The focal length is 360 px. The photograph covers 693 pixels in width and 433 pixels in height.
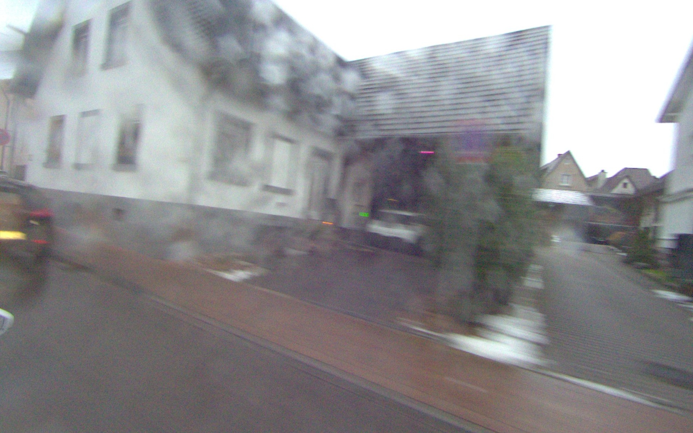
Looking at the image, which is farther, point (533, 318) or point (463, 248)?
point (533, 318)

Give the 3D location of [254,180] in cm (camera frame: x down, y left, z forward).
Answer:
(-122, 263, 996)

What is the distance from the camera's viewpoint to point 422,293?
7364 millimetres

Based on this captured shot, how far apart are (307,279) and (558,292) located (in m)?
6.39

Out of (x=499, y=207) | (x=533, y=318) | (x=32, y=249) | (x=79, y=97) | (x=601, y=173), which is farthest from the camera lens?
(x=601, y=173)

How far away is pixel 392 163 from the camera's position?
16.4m

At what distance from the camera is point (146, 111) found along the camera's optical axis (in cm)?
889

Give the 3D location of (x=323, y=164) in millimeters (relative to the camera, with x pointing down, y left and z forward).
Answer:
(-2130, 879, 12785)

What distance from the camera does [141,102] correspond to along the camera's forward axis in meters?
9.05

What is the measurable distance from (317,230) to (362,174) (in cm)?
425

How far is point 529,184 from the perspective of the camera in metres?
5.14

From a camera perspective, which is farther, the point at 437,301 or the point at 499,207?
the point at 437,301

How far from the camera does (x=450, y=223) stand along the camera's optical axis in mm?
5139

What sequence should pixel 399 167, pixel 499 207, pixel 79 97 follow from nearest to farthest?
pixel 499 207, pixel 79 97, pixel 399 167

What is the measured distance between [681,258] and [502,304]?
37.0ft

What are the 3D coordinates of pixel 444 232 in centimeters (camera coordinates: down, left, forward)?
(9, -143, 528)

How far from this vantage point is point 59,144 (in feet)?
39.7

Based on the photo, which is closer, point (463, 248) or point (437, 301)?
point (463, 248)

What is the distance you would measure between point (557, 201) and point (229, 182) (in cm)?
3823

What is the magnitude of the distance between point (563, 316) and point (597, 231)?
43162mm

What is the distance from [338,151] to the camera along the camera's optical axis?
1310 cm

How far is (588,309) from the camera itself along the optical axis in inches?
301

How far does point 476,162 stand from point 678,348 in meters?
4.57
